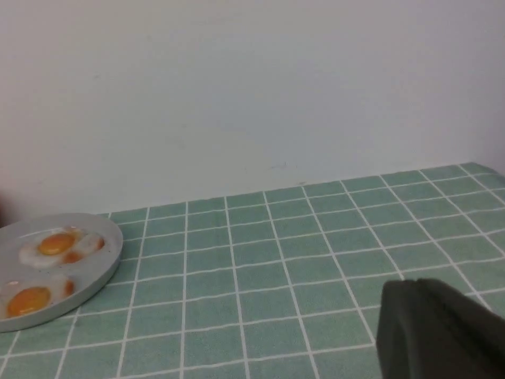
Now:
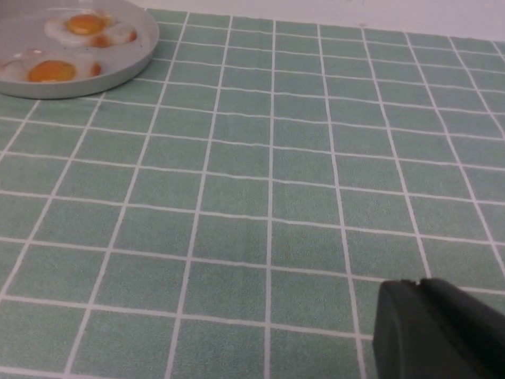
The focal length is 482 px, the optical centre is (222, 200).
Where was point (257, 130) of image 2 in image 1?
[225, 310]
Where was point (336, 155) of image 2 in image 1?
[303, 318]
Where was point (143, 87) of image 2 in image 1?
[115, 292]
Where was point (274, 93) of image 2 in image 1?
[235, 267]
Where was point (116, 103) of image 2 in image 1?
[91, 315]
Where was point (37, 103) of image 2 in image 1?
[18, 334]
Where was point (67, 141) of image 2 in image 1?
[49, 368]
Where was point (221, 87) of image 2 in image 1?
[187, 273]
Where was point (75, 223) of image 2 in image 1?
out of view
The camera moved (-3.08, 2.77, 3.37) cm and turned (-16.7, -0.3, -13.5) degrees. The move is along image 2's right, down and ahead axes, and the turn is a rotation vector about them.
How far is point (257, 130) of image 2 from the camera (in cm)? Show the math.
In image 1: (225, 310)
Lens distortion: small
With the camera's turn undone = (225, 310) rotated by (16.7, 0.3, 13.5) degrees = (219, 167)
Parallax in x = 219 - 257 = -38 px
Pixels from centre = 219 - 222 = -3 px
Depth = (focal length × move right - pixels from centre × move ahead) / parallax = (482 × (-3.08) - (-3) × 3.37) / (-38) = (-1484.56 - (-10.11)) / (-38) = -1474.45 / (-38) = 38.8 cm
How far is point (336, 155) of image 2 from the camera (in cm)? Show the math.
In image 1: (303, 318)
Lens distortion: small
With the camera's turn undone = (303, 318) rotated by (16.7, 0.3, 13.5) degrees = (290, 192)
Parallax in x = 290 - 336 = -46 px
Pixels from centre = 290 - 222 = 68 px
Depth = (focal length × move right - pixels from centre × move ahead) / parallax = (482 × (-3.08) - 68 × 3.37) / (-46) = (-1484.56 - 229.16) / (-46) = -1713.72 / (-46) = 37.3 cm
